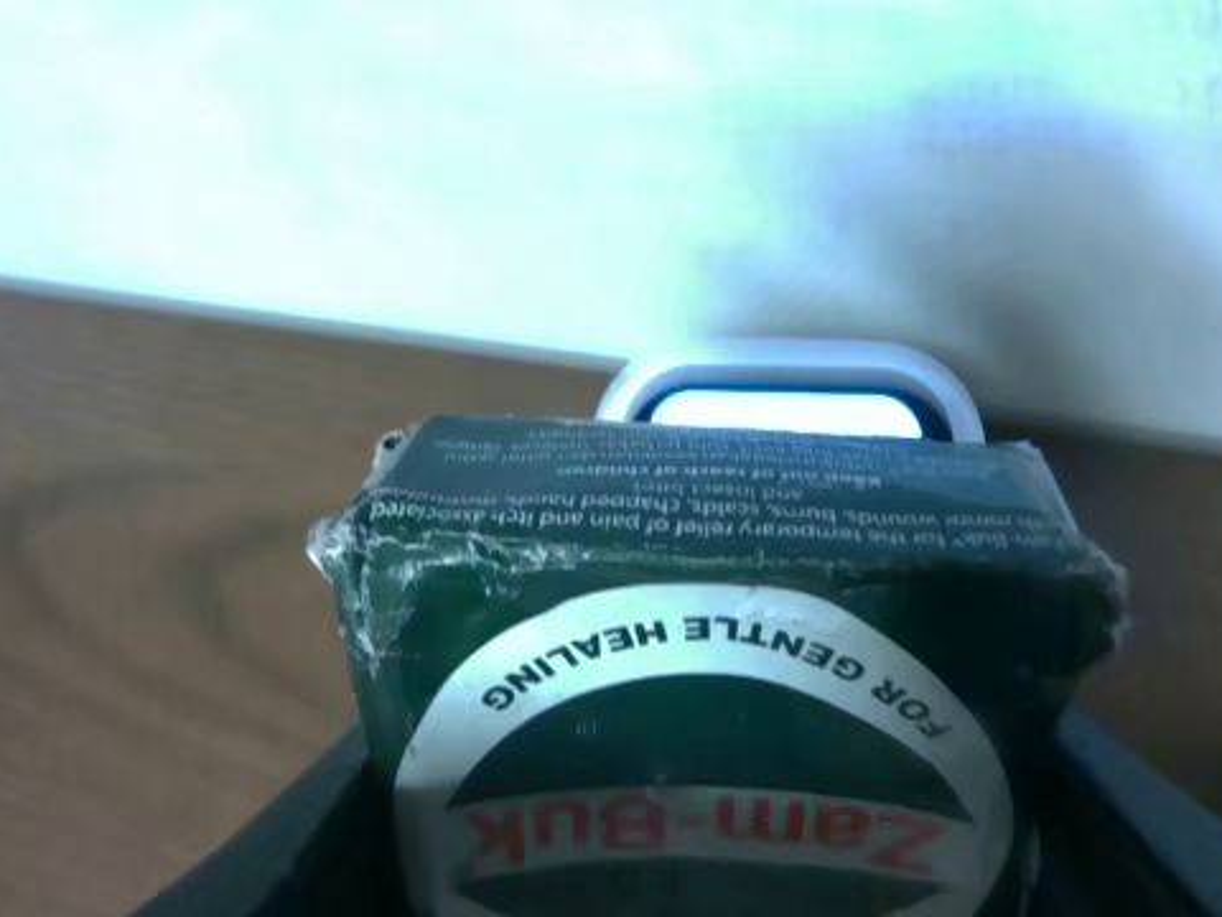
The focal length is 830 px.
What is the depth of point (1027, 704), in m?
0.066
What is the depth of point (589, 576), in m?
0.062
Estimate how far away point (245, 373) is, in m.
0.313
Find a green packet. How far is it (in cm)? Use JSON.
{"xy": [724, 645], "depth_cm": 6.3}
